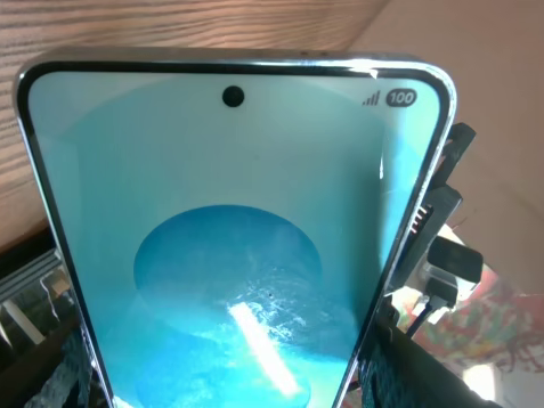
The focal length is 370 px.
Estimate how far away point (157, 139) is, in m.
0.062
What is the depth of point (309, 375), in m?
0.093
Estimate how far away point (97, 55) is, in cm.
5.9
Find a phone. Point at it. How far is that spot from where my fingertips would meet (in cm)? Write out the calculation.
Where the fingertips would meet: at (222, 334), depth ≈ 9.5 cm
Phone: at (233, 163), depth ≈ 6.4 cm
Forward = object depth - fingertip depth = 6.4 - 9.5 = -3.1 cm
Right of the fingertips ≈ 0.2 cm
Down from the fingertips ≈ -4.1 cm
Straight-line distance = √(forward² + right² + down²) = √((-3.1)² + 0.2² + (-4.1)²) = 5.1 cm
